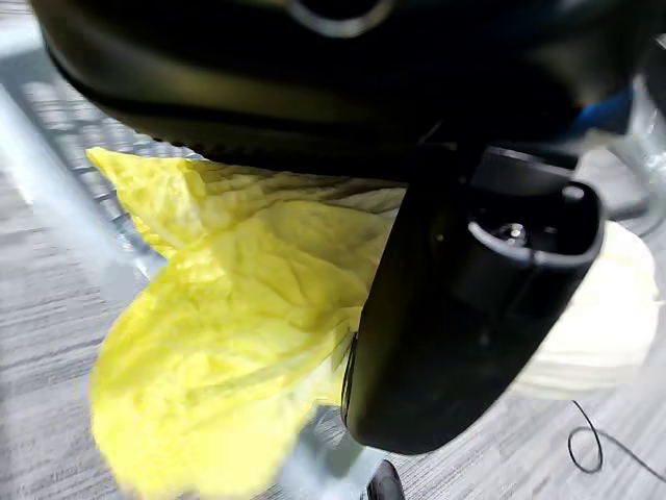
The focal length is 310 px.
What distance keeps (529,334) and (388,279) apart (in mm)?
27

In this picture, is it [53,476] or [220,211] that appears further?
[53,476]

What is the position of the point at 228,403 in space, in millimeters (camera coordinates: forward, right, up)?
(91, -35, -41)

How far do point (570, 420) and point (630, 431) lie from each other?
0.21 metres

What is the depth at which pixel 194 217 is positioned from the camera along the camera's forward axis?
0.332ft

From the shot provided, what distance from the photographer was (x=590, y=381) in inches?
3.83

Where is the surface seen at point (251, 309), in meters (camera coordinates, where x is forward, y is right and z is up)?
(0.093, -0.029, -0.014)

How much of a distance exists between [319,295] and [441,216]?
0.164 feet

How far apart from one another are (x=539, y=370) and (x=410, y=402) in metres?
0.05

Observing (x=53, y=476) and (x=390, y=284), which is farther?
(x=53, y=476)

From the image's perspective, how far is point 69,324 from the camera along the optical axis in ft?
1.89

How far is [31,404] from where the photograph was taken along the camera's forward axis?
0.52 meters

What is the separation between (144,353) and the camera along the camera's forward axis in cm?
9.1

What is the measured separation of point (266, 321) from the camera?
0.303 feet

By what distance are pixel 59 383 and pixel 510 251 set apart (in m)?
0.74

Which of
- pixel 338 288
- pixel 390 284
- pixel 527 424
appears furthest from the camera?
pixel 527 424

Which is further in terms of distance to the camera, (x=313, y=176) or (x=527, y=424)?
(x=527, y=424)

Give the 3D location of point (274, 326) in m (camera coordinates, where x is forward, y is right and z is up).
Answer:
(0.092, -0.022, -0.019)

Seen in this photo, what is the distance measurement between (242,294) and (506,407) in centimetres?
89.3

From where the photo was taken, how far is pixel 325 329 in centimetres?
9.1

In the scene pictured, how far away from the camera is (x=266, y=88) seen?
1.88 inches

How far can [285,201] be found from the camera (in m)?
0.09

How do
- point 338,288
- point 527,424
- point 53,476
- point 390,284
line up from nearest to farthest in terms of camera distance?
point 390,284, point 338,288, point 53,476, point 527,424
